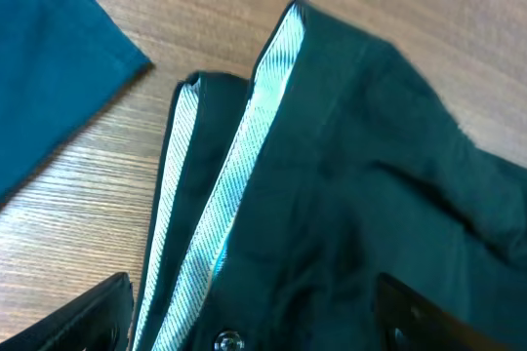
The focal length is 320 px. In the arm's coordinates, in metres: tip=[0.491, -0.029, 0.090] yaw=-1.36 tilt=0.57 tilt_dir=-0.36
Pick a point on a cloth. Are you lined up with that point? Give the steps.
Cloth: pixel (329, 186)
Where the gripper would land: (206, 242)
Gap right in the image ≈ 0.081 m
Gap up in the image ≈ 0.030 m
Image right, in the arm's axes = (cos(yaw), sin(yaw)) = (cos(-1.36), sin(-1.36)) = (0.209, -0.978)
Image up, in the arm's axes = (-sin(yaw), cos(yaw)) = (0.978, 0.209)
Move = gap right * image right + gap up * image up = 0.081 * (0.209, -0.978) + 0.030 * (0.978, 0.209) = (0.046, -0.073) m
New position = tip + move = (0.491, -0.029) + (0.046, -0.073) = (0.537, -0.102) m
Distance to move = sqrt(0.046^2 + (-0.073)^2) = 0.086 m
Lined up (within 0.02 m)? 0.086 >= 0.02, so no
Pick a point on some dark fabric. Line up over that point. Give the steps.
Dark fabric: pixel (41, 58)
Where the gripper would land: (206, 242)
Gap right in the image ≈ -0.081 m
Gap up in the image ≈ 0.091 m
Image right, in the arm's axes = (cos(yaw), sin(yaw)) = (cos(-1.36), sin(-1.36)) = (0.209, -0.978)
Image up, in the arm's axes = (-sin(yaw), cos(yaw)) = (0.978, 0.209)
Move = gap right * image right + gap up * image up = -0.081 * (0.209, -0.978) + 0.091 * (0.978, 0.209) = (0.072, 0.098) m
New position = tip + move = (0.491, -0.029) + (0.072, 0.098) = (0.563, 0.069) m
Distance to move = sqrt(0.072^2 + 0.098^2) = 0.122 m
Lined up before the move (within 0.02 m)? 0.122 >= 0.02, so no
